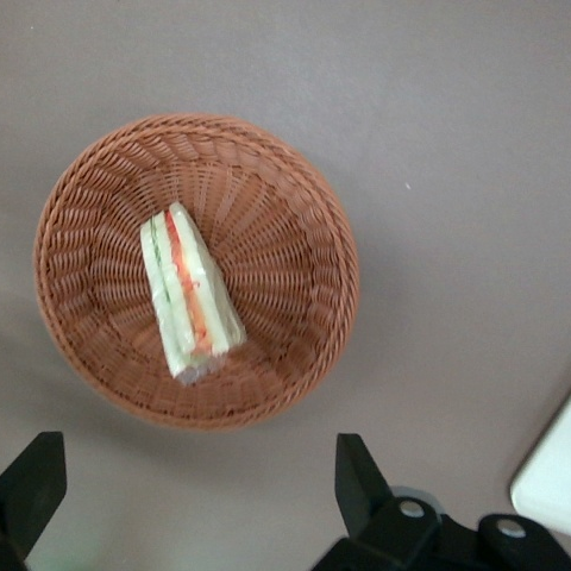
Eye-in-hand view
From this vantage point, how far off is the basket? A rough figure will do. Reply in plain English. The camera's distance to the basket comes out to 439 millimeters.
Edge to edge, how wide is the basket? A rough figure will do. Reply in plain English. The span of the basket from edge to edge is 290 millimeters.
Checking: how far is the sandwich from my camera right now? A rough figure will do. Reply in plain English. The camera's distance to the sandwich comes out to 370 millimeters.
